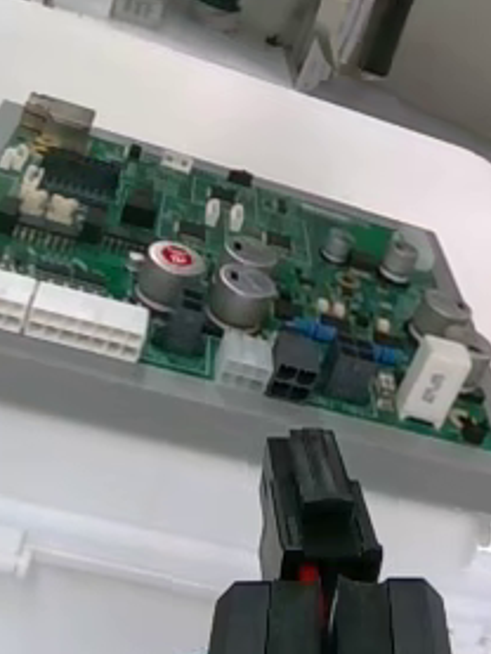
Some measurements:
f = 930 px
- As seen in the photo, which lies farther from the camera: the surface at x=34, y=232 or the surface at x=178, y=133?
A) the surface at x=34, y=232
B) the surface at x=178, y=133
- B
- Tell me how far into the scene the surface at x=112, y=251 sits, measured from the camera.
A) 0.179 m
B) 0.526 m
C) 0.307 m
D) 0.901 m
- C
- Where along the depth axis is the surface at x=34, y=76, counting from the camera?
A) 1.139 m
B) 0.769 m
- B
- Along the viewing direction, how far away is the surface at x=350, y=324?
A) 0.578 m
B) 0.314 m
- B
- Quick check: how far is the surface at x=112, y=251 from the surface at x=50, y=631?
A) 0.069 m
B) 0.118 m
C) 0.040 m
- B
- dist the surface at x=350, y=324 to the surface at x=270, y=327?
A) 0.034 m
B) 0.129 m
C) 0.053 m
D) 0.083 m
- A
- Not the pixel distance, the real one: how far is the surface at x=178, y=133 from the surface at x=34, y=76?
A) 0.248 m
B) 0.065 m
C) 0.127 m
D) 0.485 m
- C
